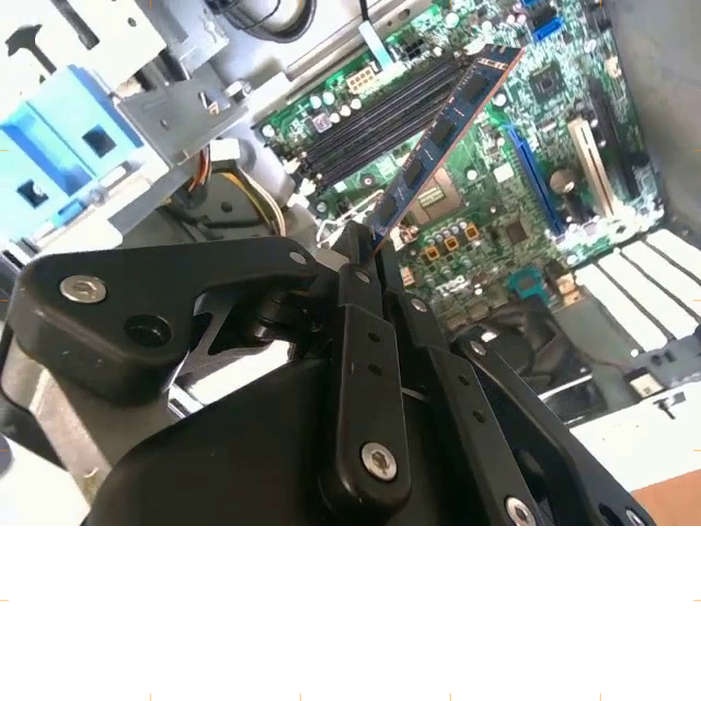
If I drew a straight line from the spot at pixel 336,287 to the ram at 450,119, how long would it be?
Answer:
7.3 cm
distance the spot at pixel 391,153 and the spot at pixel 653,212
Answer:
22.4 cm
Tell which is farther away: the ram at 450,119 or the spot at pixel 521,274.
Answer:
the spot at pixel 521,274
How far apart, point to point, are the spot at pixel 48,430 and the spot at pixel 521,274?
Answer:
37.2 cm
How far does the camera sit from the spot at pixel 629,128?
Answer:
32.4 cm
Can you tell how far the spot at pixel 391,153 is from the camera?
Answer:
33.6 cm
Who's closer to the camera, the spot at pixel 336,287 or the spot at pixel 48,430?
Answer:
the spot at pixel 48,430
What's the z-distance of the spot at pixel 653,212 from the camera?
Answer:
35.5 cm
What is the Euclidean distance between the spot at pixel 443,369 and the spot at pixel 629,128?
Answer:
32.7 cm
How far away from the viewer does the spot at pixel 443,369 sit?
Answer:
9.0 cm
